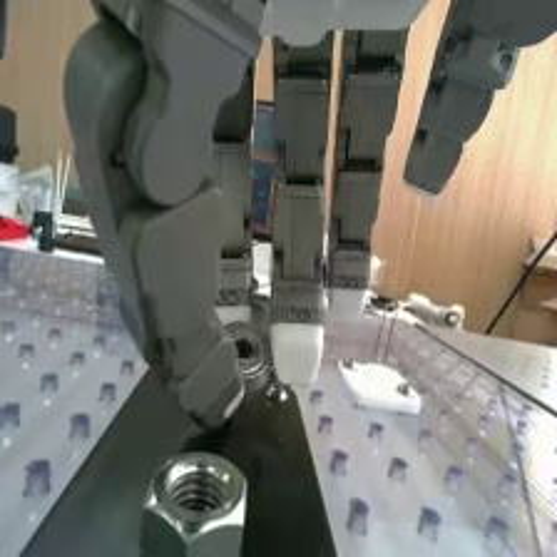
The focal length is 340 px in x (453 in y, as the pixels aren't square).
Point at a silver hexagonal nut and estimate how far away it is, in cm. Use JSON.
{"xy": [210, 491], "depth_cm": 6.9}
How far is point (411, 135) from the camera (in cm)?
253.9
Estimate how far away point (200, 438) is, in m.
0.113
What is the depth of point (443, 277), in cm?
275.6
